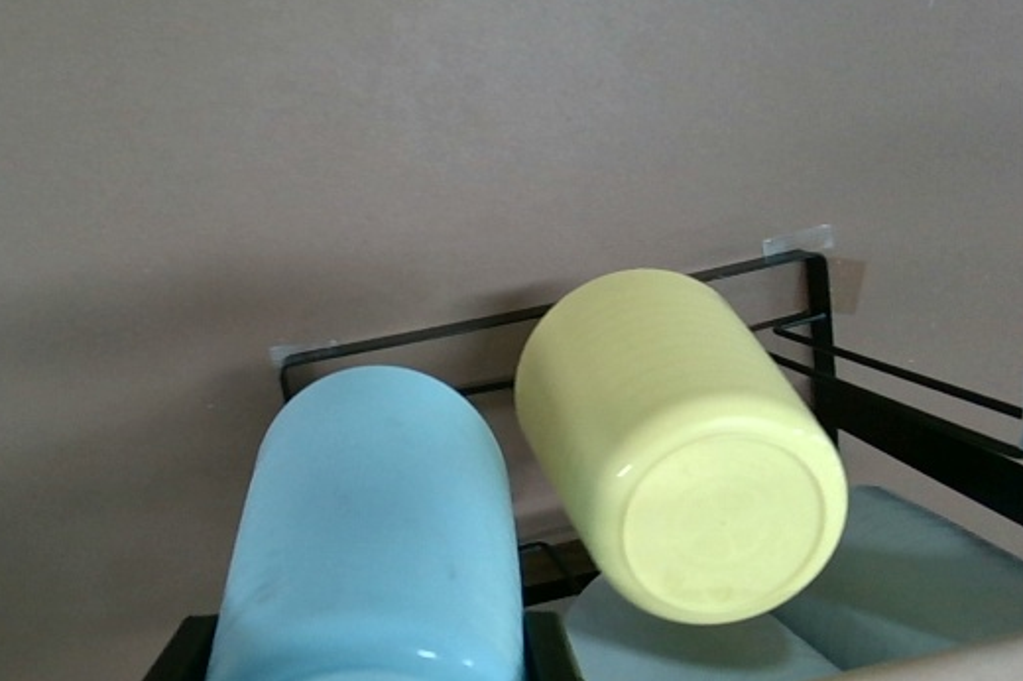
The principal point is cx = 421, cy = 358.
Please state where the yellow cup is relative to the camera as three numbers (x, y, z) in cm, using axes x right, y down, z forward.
[5.9, 2.5, 16.1]
